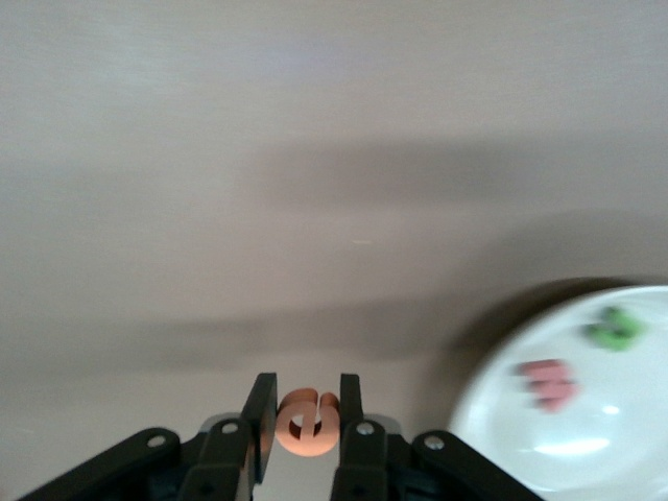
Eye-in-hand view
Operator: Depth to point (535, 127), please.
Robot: roughly 20.4 cm
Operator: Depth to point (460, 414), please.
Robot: roughly 22.8 cm
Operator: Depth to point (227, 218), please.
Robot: roughly 21.2 cm
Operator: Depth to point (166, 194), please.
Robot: roughly 20.7 cm
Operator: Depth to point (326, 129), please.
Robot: roughly 20.1 cm
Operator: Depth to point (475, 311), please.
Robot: roughly 23.5 cm
